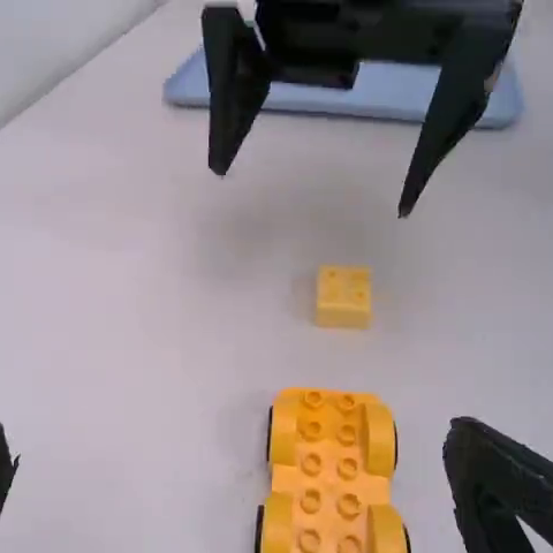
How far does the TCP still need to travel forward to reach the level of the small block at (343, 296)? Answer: 17.2 cm
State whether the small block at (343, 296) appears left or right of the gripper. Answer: Right
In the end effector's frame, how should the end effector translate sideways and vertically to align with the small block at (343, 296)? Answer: 7.1 cm to the right, 5.7 cm down
